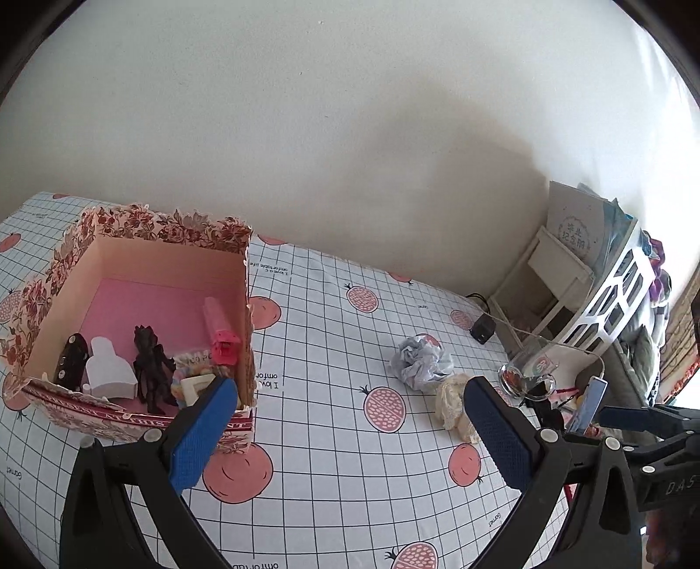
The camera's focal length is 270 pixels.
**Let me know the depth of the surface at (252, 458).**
approx. 22.0 cm

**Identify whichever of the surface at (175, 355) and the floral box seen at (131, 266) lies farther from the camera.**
the floral box seen at (131, 266)

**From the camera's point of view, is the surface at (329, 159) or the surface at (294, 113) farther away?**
the surface at (329, 159)

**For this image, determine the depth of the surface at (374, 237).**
approx. 60.9 cm

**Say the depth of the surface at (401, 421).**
approx. 32.3 cm

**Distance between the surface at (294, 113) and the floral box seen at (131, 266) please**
approx. 38.6 cm

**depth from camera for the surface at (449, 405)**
approx. 32.3 cm

